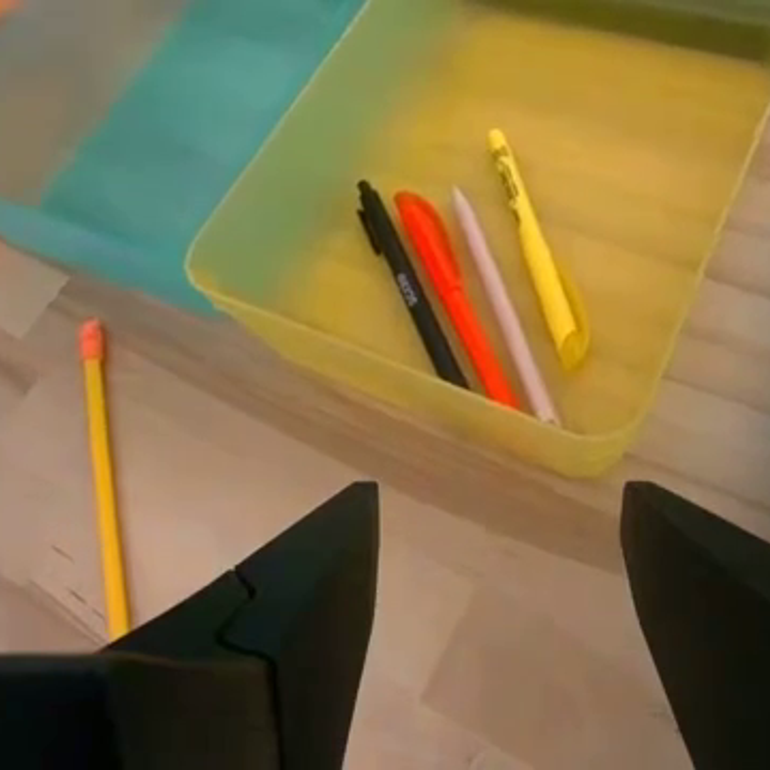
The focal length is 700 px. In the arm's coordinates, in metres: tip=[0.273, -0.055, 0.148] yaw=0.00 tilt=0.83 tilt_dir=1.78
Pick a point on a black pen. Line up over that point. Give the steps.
Black pen: pixel (401, 279)
Where the gripper would land: (574, 628)
Gap right in the image ≈ -0.068 m
Gap up in the image ≈ 0.155 m
Image right, in the arm's axes = (cos(yaw), sin(yaw)) = (cos(0.00), sin(0.00)) = (1.000, 0.000)
Image up, in the arm's axes = (-sin(yaw), cos(yaw)) = (0.000, 1.000)
Move = gap right * image right + gap up * image up = -0.068 * (1.000, 0.000) + 0.155 * (0.000, 1.000) = (-0.068, 0.155) m
Target = tip + move = (0.273, -0.055) + (-0.068, 0.155) = (0.205, 0.100) m
Distance to move = sqrt((-0.068)^2 + 0.155^2) = 0.169 m
Lined up before the move (within 0.02 m)? 0.169 >= 0.02, so no
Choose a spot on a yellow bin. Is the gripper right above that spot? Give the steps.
Yellow bin: pixel (407, 321)
Where the gripper would land: (574, 628)
Gap right in the image ≈ -0.067 m
Gap up in the image ≈ 0.137 m
Image right, in the arm's axes = (cos(yaw), sin(yaw)) = (cos(0.00), sin(0.00)) = (1.000, 0.000)
Image up, in the arm's axes = (-sin(yaw), cos(yaw)) = (0.000, 1.000)
Move = gap right * image right + gap up * image up = -0.067 * (1.000, 0.000) + 0.137 * (0.000, 1.000) = (-0.067, 0.137) m
Target = tip + move = (0.273, -0.055) + (-0.067, 0.137) = (0.206, 0.082) m
Distance to move = sqrt((-0.067)^2 + 0.137^2) = 0.153 m
Lined up (within 0.02 m)? 0.153 >= 0.02, so no
